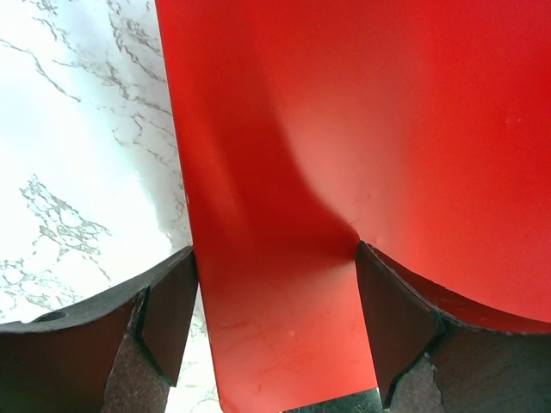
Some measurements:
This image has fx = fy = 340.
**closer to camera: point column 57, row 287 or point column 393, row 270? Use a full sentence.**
From the camera's viewpoint, the closer of point column 57, row 287 and point column 393, row 270 is point column 393, row 270.

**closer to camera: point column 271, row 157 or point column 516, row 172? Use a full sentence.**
Weighing point column 271, row 157 against point column 516, row 172 for camera distance, the nearer is point column 271, row 157.

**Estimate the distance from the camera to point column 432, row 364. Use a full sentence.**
The distance from the camera to point column 432, row 364 comes out to 7.5 centimetres.

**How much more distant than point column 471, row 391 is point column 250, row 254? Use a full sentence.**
Seen from the camera, point column 250, row 254 lies further off than point column 471, row 391 by about 7.4 centimetres.

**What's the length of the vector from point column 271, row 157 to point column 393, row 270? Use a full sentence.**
The segment joining point column 271, row 157 and point column 393, row 270 has a length of 6.0 centimetres.

